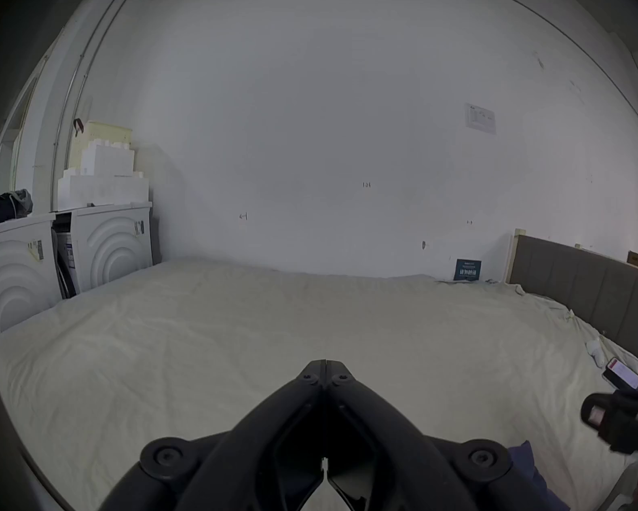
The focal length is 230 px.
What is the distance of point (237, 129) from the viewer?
110.7cm

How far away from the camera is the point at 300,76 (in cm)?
101.8

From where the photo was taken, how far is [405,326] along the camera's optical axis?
24.33 inches

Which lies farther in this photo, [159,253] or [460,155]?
[159,253]

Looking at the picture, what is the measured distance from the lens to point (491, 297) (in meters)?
0.83

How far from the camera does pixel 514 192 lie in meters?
1.02

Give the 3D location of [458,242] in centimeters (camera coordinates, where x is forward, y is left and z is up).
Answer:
(112.6, -77.5, 7.7)

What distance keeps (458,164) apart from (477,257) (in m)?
0.55

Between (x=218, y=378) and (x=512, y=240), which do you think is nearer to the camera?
(x=218, y=378)

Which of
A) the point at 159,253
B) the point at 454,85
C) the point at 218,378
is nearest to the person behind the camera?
the point at 218,378

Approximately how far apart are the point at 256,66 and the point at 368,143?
32.26 inches

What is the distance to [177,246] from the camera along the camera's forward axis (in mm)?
1276

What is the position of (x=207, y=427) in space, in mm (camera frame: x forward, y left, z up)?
(262, 176, -263)

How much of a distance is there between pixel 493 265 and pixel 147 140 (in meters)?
2.38

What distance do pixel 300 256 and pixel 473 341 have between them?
909mm

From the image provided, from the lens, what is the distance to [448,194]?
1.08 meters

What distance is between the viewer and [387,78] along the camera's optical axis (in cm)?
97.8

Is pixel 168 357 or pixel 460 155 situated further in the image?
pixel 460 155

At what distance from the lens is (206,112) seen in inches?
43.15

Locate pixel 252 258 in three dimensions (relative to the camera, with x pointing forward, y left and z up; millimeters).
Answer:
(1242, 367, -15)

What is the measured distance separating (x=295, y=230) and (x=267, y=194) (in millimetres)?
242

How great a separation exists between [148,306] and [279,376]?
20.25 inches

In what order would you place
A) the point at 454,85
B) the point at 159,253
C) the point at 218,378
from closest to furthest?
the point at 218,378, the point at 454,85, the point at 159,253
